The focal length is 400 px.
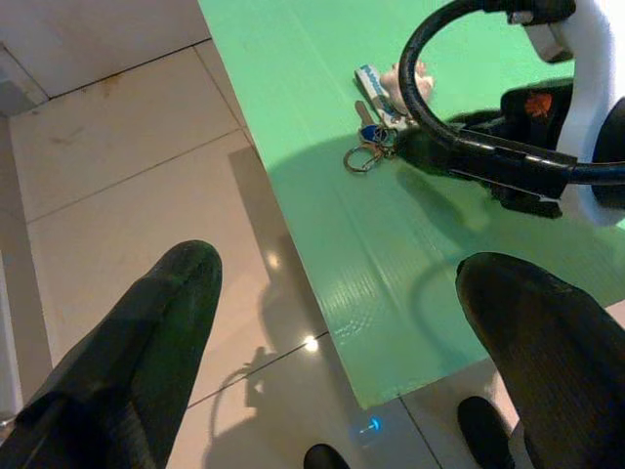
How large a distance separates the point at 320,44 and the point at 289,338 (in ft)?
1.797

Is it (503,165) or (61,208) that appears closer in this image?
(503,165)

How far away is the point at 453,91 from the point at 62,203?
893 millimetres

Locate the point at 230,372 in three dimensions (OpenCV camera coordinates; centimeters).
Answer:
(-15.6, 24.8, 72.1)

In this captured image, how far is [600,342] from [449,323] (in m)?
0.147

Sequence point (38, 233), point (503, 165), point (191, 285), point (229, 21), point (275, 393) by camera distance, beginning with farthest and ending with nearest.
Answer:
point (38, 233), point (275, 393), point (229, 21), point (503, 165), point (191, 285)

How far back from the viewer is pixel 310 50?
0.314 m

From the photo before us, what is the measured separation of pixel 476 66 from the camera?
0.940ft

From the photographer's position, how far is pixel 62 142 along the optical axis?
934 millimetres

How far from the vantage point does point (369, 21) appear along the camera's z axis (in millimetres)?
323

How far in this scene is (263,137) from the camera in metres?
0.276

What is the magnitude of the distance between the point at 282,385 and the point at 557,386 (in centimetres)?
68.9

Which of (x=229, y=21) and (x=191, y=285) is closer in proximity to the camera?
(x=191, y=285)

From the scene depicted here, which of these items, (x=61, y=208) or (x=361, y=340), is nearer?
(x=361, y=340)

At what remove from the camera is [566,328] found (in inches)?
2.62

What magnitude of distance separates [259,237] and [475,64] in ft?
1.952

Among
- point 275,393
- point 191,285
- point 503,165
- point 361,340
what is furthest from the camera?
point 275,393

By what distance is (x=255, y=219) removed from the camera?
2.735 ft

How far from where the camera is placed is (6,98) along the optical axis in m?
0.977

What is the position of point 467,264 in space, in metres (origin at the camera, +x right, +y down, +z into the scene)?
(0.038, 0.007, 0.101)

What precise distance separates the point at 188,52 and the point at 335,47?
84.6 centimetres

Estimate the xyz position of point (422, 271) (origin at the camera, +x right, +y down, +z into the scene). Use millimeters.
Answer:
(58, 19, 220)

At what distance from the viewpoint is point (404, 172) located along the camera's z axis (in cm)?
25.0
